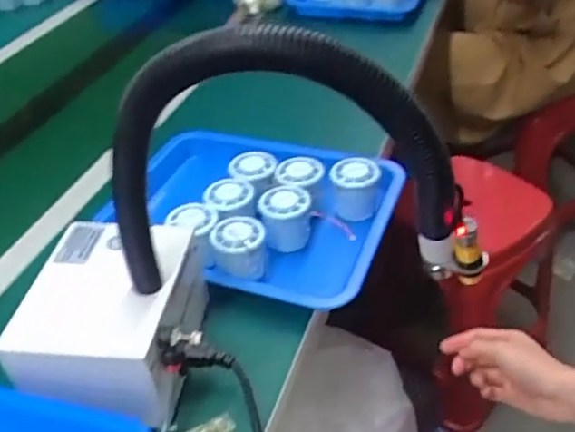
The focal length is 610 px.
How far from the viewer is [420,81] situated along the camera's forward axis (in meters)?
1.280

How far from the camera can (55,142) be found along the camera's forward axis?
1.003 metres

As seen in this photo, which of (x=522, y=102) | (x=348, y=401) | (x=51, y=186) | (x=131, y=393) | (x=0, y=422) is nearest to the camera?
(x=0, y=422)

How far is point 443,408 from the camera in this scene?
1.270 m

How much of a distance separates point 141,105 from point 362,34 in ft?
3.019

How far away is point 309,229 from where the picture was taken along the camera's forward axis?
0.690 metres

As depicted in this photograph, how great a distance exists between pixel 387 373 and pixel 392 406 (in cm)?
4.9

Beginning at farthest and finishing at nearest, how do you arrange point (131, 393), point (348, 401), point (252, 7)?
point (252, 7) > point (348, 401) > point (131, 393)

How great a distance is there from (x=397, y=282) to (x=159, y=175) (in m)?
0.674

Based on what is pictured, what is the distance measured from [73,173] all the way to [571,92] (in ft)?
3.802

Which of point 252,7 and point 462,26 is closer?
point 252,7

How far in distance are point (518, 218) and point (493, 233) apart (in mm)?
66

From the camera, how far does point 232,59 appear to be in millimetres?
365

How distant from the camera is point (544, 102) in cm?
147.4

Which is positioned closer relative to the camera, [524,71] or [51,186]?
[51,186]

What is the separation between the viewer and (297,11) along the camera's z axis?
1.320 metres

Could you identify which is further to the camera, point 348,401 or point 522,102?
point 522,102

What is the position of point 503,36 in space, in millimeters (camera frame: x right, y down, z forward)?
(523, -433, 1470)

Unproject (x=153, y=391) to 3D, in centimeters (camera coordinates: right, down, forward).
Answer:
(-11.0, 14.4, 49.9)

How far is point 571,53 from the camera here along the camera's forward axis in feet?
4.521

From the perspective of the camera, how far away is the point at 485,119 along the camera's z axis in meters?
1.460

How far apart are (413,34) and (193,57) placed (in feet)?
3.173

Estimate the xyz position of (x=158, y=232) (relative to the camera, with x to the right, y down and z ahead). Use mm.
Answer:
(-121, 16, 567)
